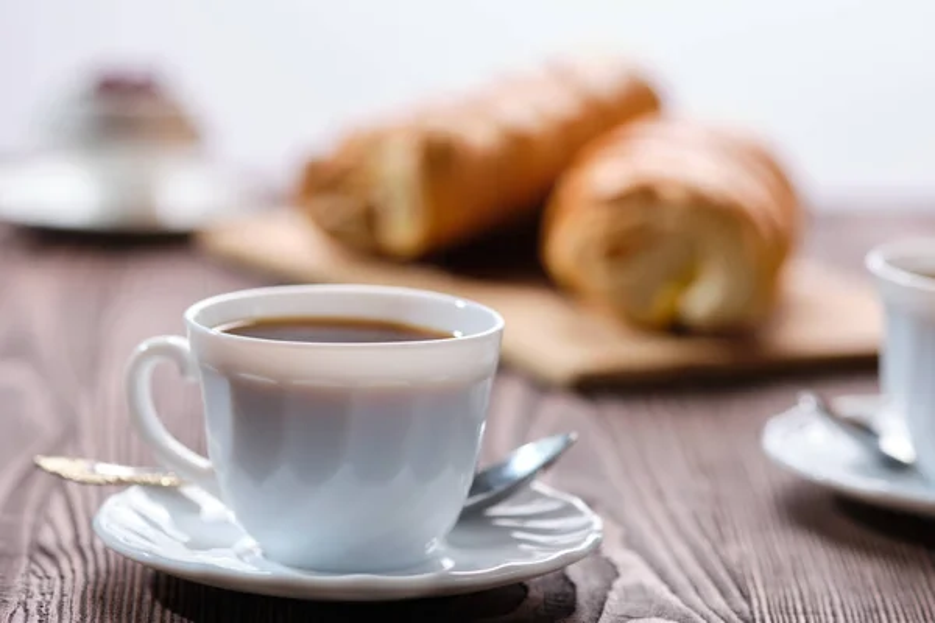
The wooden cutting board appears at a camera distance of 0.97 meters.
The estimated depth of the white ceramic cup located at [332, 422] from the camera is 0.61 meters.
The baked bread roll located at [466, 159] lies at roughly 1.07 meters from the camera.
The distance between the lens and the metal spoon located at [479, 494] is 0.67 meters.
